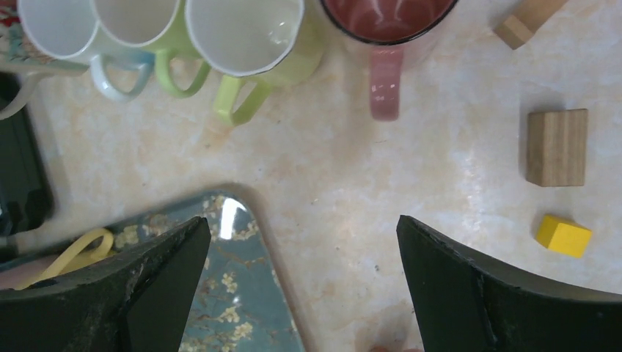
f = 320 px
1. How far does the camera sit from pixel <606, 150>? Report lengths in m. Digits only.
0.263
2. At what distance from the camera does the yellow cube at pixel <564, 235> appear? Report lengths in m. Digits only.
0.257
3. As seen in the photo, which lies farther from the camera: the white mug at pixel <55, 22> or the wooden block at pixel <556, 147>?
white mug
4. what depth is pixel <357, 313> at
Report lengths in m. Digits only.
0.339
